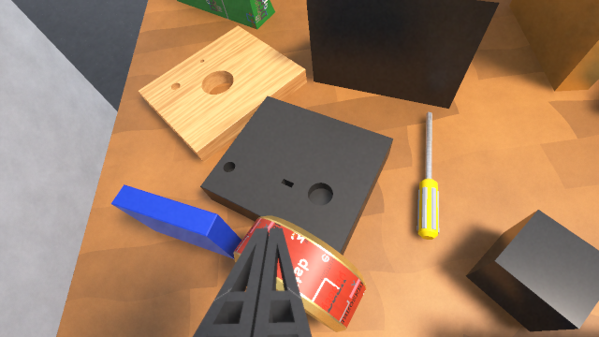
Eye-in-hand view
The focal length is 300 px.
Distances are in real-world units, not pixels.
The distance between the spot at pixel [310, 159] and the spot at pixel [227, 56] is 0.18 m.
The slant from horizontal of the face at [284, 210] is 0 degrees.
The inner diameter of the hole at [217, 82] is 0.04 m.
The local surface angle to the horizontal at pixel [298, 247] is 1 degree.
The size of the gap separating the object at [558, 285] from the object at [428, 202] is 0.03 m.
